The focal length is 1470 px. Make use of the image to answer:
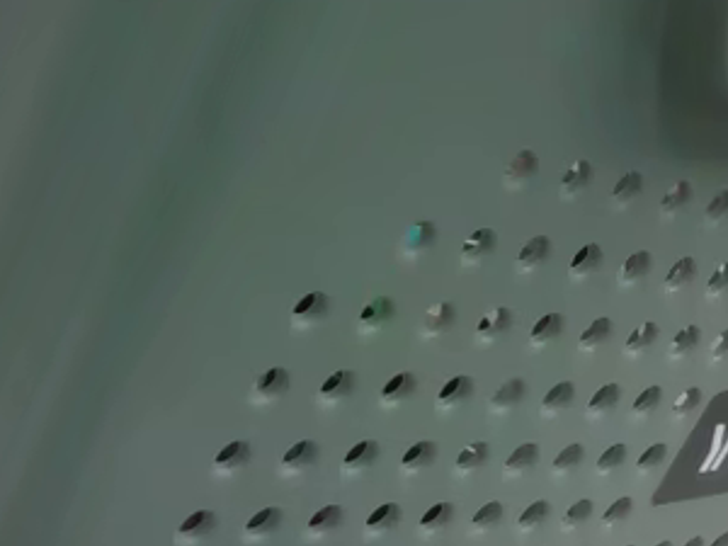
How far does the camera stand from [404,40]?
0.142 metres

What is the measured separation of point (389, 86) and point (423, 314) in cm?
3.5

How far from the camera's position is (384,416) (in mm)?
177

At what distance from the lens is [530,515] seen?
21.2 cm

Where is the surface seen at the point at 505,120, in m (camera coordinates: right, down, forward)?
(0.015, -0.016, 0.158)

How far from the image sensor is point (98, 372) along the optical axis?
0.476ft

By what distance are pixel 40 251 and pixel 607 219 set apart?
7.5cm

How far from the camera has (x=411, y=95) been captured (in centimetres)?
14.7

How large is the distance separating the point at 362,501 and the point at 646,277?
47mm

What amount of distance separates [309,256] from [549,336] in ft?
0.155

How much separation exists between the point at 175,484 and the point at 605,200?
61 mm

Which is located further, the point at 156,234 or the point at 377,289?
the point at 377,289

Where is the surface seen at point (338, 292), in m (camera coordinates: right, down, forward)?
(-0.003, 0.002, 0.159)

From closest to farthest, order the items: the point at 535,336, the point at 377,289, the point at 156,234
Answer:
the point at 156,234 < the point at 377,289 < the point at 535,336

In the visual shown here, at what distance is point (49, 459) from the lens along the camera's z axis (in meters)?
0.148

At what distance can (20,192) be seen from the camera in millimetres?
133

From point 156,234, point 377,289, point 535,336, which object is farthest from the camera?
point 535,336

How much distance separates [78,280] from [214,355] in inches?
0.78

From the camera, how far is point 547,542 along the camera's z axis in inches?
8.61

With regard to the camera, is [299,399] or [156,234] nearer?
[156,234]

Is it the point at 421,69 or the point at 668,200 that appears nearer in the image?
the point at 421,69

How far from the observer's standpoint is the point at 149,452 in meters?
0.155

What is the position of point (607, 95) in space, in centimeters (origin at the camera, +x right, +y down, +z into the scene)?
(2.7, -2.0, 16.6)
